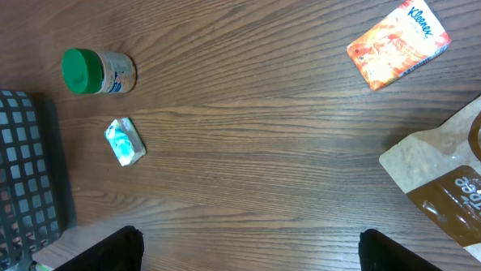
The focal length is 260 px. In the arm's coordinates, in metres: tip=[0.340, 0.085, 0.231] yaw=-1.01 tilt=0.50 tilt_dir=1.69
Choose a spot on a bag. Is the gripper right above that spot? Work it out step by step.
Bag: pixel (469, 187)
Where the gripper would land: (349, 135)
Offset right in the picture ≈ 0.105 m
Offset up in the picture ≈ -0.025 m
Picture right, in the arm's axes = (cos(yaw), sin(yaw)) = (cos(-1.01), sin(-1.01)) = (0.532, -0.847)
Picture up, in the arm's axes = (-sin(yaw), cos(yaw)) = (0.847, 0.532)
Move = offset right × picture right + offset up × picture up = 0.105 × (0.532, -0.847) + (-0.025) × (0.847, 0.532) = (0.035, -0.102) m
Target = tip + move = (0.340, 0.085) + (0.035, -0.102) = (0.375, -0.017) m
Distance to move = √(0.035² + (-0.102)²) = 0.108 m
Lined up (within 0.02 m)? 0.108 ≥ 0.02, so no
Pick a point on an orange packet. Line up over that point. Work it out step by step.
Orange packet: pixel (397, 45)
Where the gripper would land: (349, 135)
Offset right in the picture ≈ 0.040 m
Offset up in the picture ≈ 0.093 m
Picture right, in the arm's axes = (cos(yaw), sin(yaw)) = (cos(-1.01), sin(-1.01)) = (0.532, -0.847)
Picture up, in the arm's axes = (-sin(yaw), cos(yaw)) = (0.847, 0.532)
Move = offset right × picture right + offset up × picture up = 0.040 × (0.532, -0.847) + 0.093 × (0.847, 0.532) = (0.100, 0.016) m
Target = tip + move = (0.340, 0.085) + (0.100, 0.016) = (0.440, 0.101) m
Distance to move = √(0.100² + 0.016²) = 0.101 m
Lined up already (within 0.02 m)? 0.101 ≥ 0.02, so no
